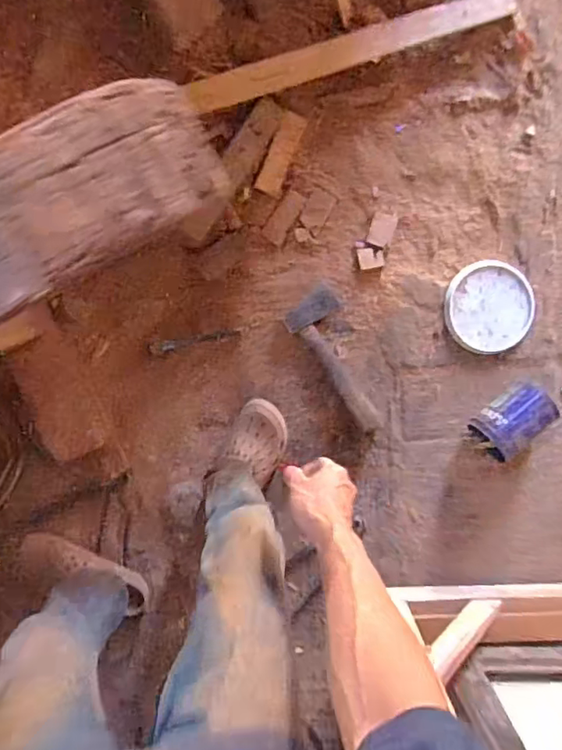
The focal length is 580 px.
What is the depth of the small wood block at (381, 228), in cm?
118.8
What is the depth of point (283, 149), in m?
1.143
